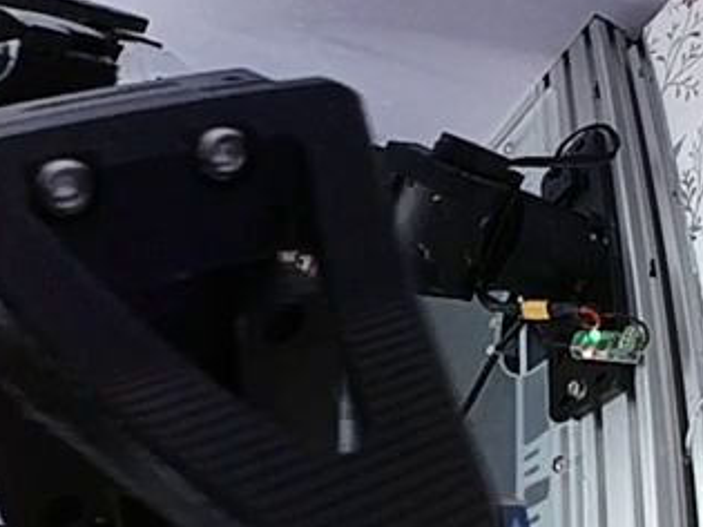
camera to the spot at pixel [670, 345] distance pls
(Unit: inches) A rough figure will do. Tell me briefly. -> About 15 inches.
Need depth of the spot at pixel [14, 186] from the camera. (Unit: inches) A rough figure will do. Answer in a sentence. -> It's about 3 inches away.
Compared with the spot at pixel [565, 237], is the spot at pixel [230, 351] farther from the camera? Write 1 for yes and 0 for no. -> 0
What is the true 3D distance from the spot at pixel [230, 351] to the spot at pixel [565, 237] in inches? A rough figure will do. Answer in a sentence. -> It's about 14 inches.
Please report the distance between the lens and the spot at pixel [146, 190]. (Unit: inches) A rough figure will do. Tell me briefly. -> Around 4 inches.
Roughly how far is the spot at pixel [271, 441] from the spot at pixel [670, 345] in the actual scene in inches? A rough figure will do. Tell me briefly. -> Roughly 14 inches.
